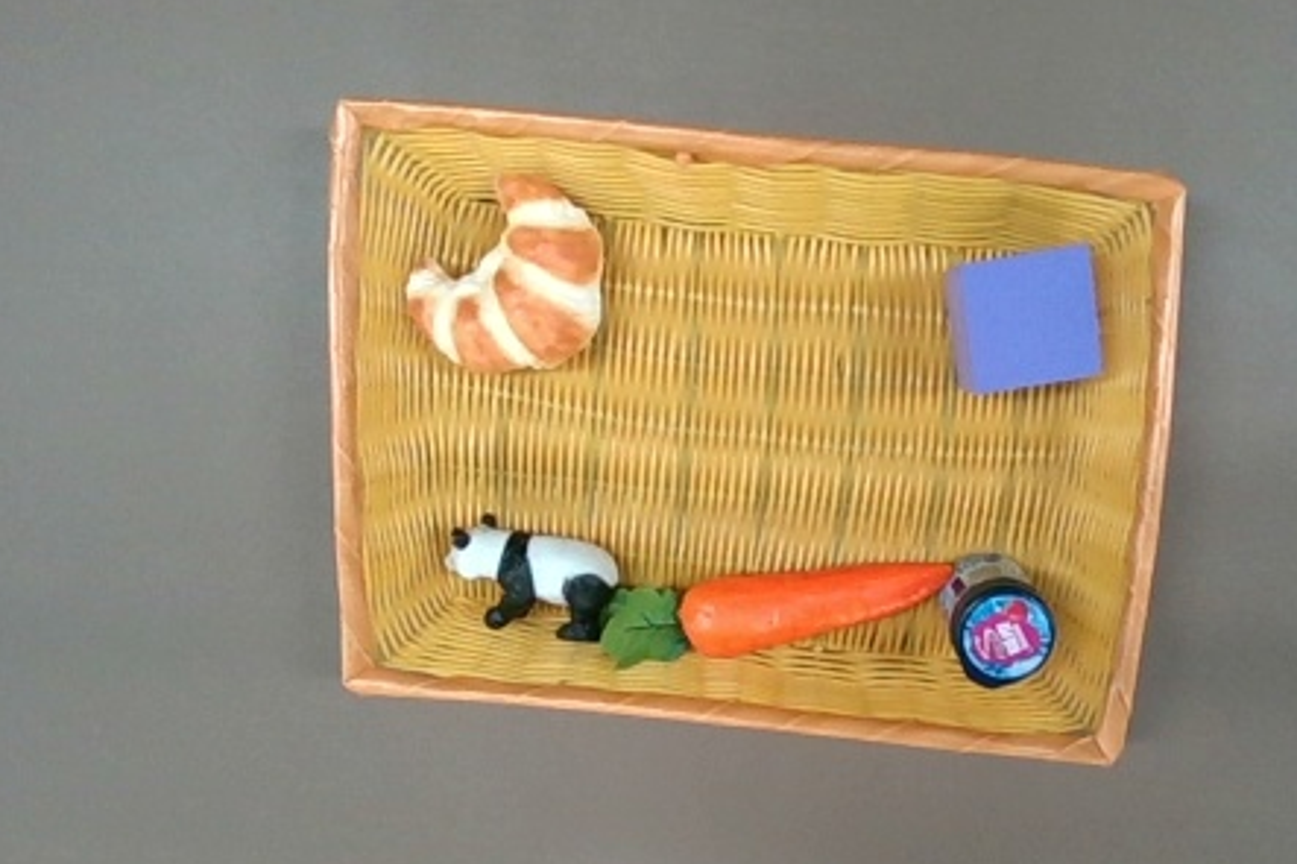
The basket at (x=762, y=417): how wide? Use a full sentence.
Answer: In reality, the basket at (x=762, y=417) is 279 mm wide.
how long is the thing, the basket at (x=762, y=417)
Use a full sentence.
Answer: Lengthwise, the basket at (x=762, y=417) comes in at around 397 mm.
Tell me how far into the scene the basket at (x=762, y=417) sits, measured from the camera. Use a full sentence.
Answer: The depth at the basket at (x=762, y=417) is 600 mm.
